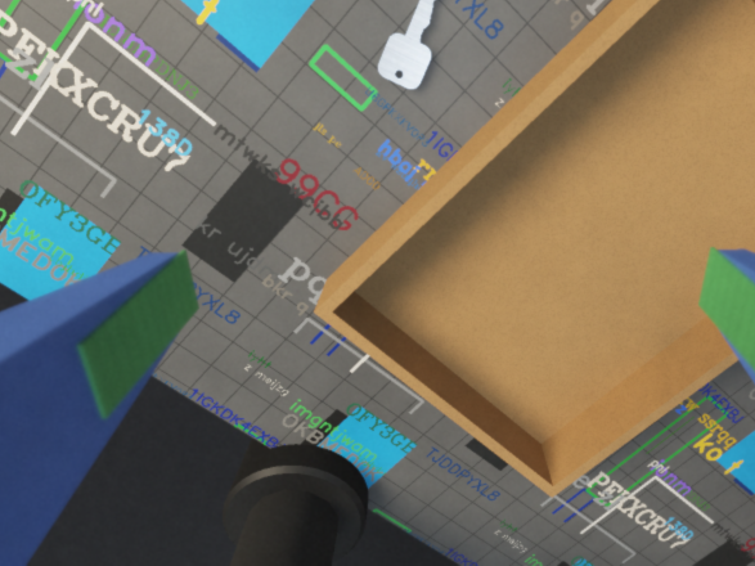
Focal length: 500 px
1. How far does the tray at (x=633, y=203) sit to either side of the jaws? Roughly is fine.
right by 4 inches
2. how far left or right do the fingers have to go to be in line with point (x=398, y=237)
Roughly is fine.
left by 1 inch
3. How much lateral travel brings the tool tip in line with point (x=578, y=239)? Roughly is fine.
right by 3 inches
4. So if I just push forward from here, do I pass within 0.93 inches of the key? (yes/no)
no
